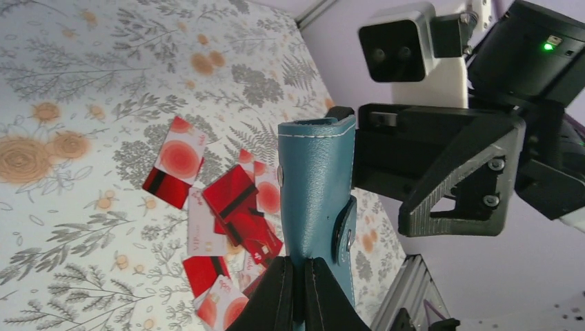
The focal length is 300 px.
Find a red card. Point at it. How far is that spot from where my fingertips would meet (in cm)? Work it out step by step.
Where the fingertips would meet: at (299, 272), depth ≈ 9.5 cm
Red card: at (203, 267), depth ≈ 35.9 cm
Ahead = object depth − fingertip depth = 35.9 − 9.5 = 26.4 cm
Right of the fingertips ≈ -11.1 cm
Down from the fingertips ≈ 8.9 cm
Distance = √(ahead² + right² + down²) = √(26.4² + (-11.1)² + 8.9²) = 30.0 cm
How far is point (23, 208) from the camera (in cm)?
25.8
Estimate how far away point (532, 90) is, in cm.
20.5
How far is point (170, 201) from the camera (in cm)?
35.8
